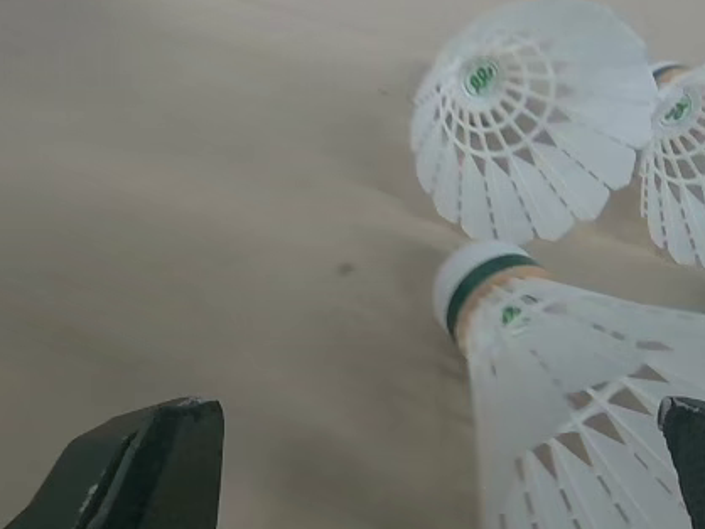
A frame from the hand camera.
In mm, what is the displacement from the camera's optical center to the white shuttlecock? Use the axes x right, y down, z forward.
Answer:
(43, -72, 184)
